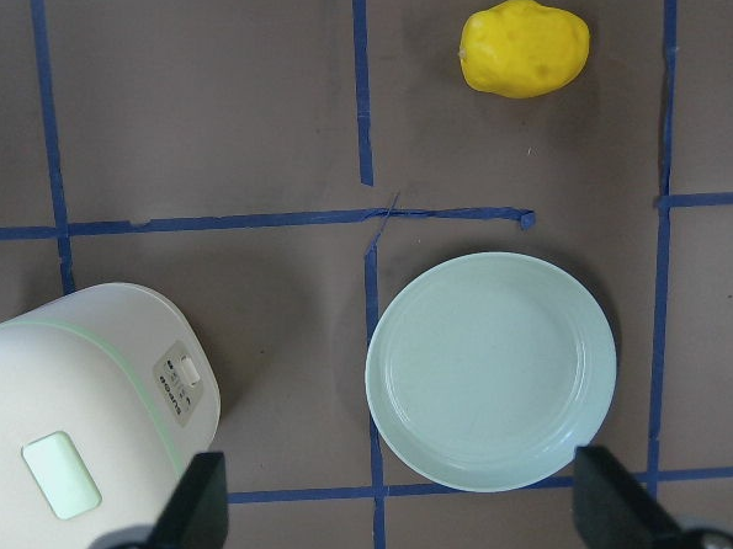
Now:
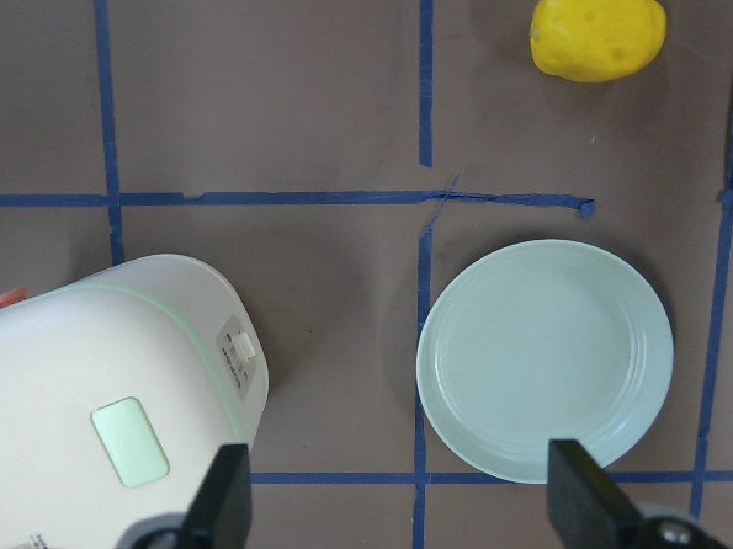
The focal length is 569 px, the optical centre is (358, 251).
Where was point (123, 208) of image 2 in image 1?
[72, 238]
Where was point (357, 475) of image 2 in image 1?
[316, 491]
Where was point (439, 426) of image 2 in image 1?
[391, 440]
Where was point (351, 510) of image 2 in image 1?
[312, 525]
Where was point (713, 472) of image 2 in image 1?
[666, 471]
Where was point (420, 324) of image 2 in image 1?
[369, 340]
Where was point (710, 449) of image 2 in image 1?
[661, 450]
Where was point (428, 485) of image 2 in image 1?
[386, 498]
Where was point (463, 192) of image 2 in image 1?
[405, 209]
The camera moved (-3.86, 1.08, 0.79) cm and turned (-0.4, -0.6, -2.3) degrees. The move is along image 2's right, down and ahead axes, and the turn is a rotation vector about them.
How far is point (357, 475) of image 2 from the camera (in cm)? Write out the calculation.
Match in image 1: (316, 491)
Lens distortion: small
Without the rotation = (316, 491) rotated by (0.4, 0.6, 2.3) degrees = (313, 484)
Shift in x = 313 − 357 = -44 px
Pixels from centre = 313 − 358 = -45 px
Depth = (focal length × move right − pixels from centre × move ahead) / shift = (569 × (-3.86) − (-45) × 0.79) / (-44) = (-2196.34 − (-35.55)) / (-44) = -2160.79 / (-44) = 49.1 cm
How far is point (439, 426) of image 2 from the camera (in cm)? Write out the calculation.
Match in image 1: (391, 440)
Lens distortion: small
Without the rotation = (391, 440) rotated by (0.4, 0.6, 2.3) degrees = (389, 437)
Shift in x = 389 − 439 = -50 px
Pixels from centre = 389 − 358 = 31 px
Depth = (focal length × move right − pixels from centre × move ahead) / shift = (569 × (-3.86) − 31 × 0.79) / (-50) = (-2196.34 − 24.49) / (-50) = -2220.83 / (-50) = 44.4 cm
